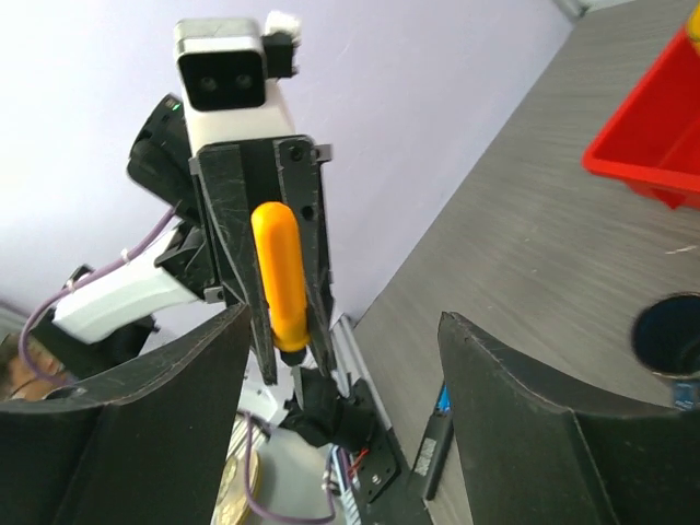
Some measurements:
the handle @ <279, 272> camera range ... 168mm
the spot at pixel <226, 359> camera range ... 119mm
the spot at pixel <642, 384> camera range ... 360mm
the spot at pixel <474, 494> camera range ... 103mm
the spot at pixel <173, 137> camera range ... 301mm
